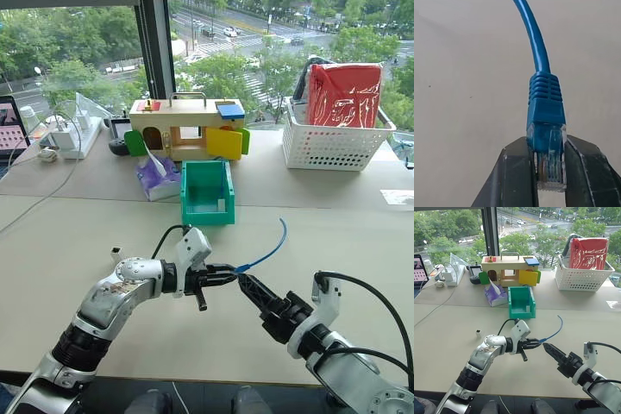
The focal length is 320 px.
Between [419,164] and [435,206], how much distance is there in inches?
0.99

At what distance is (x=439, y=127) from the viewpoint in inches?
6.86

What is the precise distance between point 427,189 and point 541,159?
0.253ft

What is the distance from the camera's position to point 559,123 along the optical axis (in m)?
0.099

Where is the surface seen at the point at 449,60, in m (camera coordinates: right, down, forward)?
(-0.046, -0.029, 0.219)

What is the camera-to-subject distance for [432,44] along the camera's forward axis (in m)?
0.229

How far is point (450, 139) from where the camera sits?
0.170 meters

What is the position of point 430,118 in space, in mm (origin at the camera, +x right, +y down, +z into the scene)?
(-49, 9, 178)

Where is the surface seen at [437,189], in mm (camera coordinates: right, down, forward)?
(-38, 41, 145)

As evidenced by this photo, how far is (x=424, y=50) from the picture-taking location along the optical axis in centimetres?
22.2

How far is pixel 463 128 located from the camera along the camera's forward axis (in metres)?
0.176

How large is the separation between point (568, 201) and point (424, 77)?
146 millimetres

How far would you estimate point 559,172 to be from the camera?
0.287 feet

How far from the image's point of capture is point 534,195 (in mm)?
68

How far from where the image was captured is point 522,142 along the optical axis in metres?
0.095
